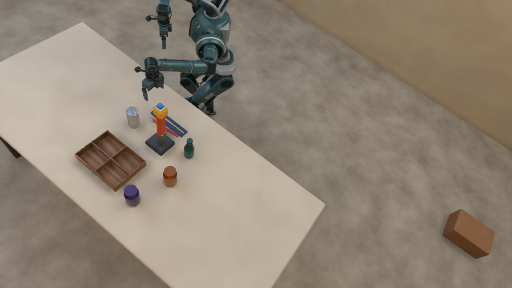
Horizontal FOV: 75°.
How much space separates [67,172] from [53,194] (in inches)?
35.24

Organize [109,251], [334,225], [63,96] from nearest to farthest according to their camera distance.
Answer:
[63,96]
[109,251]
[334,225]

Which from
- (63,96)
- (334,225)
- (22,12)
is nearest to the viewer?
(63,96)

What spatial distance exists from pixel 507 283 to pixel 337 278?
5.174ft

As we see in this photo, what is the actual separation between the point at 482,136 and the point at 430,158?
2.895 feet

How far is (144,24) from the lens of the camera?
360.5 cm

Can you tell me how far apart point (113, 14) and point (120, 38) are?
14.81 inches

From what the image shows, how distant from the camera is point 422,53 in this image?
12.039 feet

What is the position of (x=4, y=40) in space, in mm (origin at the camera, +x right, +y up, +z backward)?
(-2351, 967, -3108)

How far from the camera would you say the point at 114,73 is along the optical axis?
2.174m

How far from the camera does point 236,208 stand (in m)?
1.860

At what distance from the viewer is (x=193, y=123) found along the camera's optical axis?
2098mm

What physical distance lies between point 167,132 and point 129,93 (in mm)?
377

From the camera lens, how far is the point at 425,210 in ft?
10.165

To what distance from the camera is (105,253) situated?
91.95 inches

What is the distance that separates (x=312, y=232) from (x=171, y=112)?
59.42 inches

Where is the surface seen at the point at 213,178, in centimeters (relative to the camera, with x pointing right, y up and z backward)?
(-24.6, -20.0, -192.7)

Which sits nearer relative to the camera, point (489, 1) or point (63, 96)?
point (63, 96)

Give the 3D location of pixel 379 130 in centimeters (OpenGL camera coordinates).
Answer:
(130.4, 14.3, -351.2)

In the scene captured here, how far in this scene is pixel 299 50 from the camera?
391.9cm

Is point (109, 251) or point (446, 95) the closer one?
point (109, 251)

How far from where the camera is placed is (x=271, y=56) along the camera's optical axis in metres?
3.762

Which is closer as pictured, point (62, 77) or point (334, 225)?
point (62, 77)
